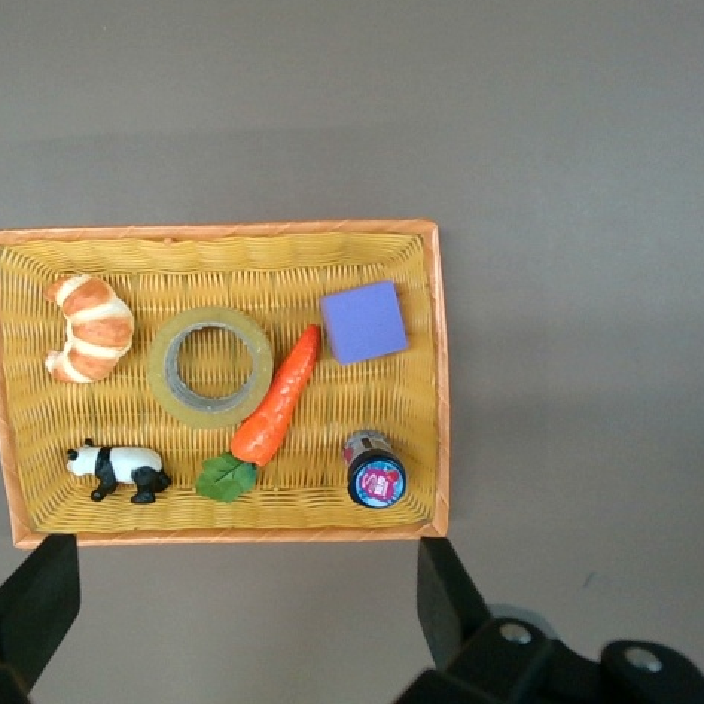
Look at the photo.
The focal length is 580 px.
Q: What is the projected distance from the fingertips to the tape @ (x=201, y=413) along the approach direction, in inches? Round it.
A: 14 in
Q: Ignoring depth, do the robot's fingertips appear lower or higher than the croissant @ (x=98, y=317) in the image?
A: lower
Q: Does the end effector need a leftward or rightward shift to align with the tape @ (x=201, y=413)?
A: left
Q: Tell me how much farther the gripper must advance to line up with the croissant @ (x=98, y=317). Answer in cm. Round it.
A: 35 cm
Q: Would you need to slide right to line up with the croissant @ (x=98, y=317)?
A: no
